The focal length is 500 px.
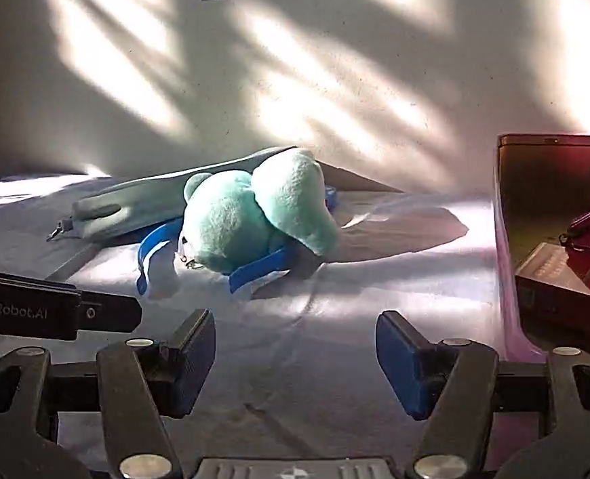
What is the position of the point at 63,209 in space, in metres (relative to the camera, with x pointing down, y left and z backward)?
(-0.030, 0.262, -0.528)

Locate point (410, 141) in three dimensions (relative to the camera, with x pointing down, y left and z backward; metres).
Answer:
(-0.091, -0.108, -0.458)

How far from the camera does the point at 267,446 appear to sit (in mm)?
208

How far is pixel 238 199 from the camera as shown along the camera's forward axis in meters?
0.347

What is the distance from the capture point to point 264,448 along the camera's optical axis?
20.7 centimetres

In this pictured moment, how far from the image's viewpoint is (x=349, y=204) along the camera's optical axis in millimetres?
464

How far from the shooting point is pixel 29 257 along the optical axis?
41.7 centimetres

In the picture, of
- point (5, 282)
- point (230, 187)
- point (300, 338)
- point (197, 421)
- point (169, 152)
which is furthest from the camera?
point (169, 152)

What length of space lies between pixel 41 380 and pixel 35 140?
2.311ft

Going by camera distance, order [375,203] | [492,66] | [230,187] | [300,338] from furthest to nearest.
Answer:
[375,203], [492,66], [230,187], [300,338]

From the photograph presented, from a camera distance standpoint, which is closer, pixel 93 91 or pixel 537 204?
pixel 537 204

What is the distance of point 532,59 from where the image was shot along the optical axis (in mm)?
378

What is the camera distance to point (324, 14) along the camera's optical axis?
0.433m

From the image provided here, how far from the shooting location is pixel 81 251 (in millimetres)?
416

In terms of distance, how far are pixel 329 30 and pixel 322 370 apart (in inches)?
12.61

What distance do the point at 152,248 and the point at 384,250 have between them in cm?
18.6

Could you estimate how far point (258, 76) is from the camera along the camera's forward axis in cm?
48.9

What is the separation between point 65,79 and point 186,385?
61.5 centimetres

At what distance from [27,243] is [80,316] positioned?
30.1 centimetres

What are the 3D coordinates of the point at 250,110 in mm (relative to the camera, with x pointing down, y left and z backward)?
(-133, 46, -510)

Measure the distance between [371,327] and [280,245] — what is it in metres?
0.104

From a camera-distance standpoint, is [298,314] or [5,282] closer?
[5,282]

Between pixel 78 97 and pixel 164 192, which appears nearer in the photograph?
pixel 164 192
